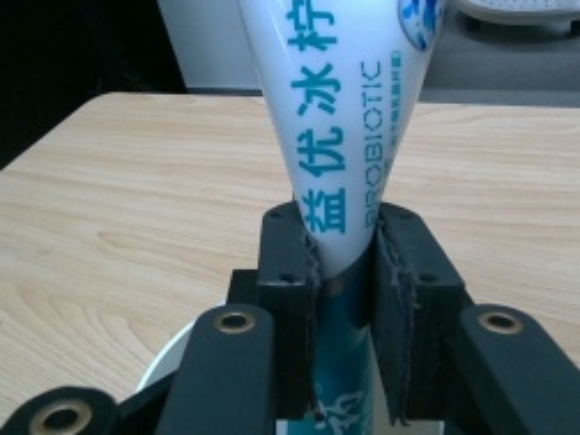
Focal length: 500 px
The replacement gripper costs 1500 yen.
(1) Report the depth value at point (466, 189). Use a full sentence.
Solution: The distance between the camera and point (466, 189) comes out to 298 mm.
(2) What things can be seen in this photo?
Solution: A white and teal tube, a black gripper, a white rounded object partly hidden behind the gripper, and a wood-grain table are in view.
(3) hey which is further back, the toothpaste tube at (337, 109) or point (470, 164)
Use a full sentence.
Solution: Of the two, the toothpaste tube at (337, 109) and point (470, 164), the farther is point (470, 164).
(4) I need the actual distance from point (178, 21) to the toothpaste tube at (337, 109), not the on-screen one. Use a full sentence.
Solution: The estimated distance from the toothpaste tube at (337, 109) to point (178, 21) is 1672 mm.
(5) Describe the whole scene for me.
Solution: A black two-jawed gripper is around a white and teal tube with Chinese writing on it. Behind it is a light wood-grain tabletop, with a white curved rim partly hidden by the gripper. The far background has grey surfaces and a dark area on the left.
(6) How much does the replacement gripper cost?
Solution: The replacement gripper costs 1500 yen.
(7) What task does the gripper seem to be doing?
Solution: It seems to be gripping a tube, either to pick it up or to put it down.
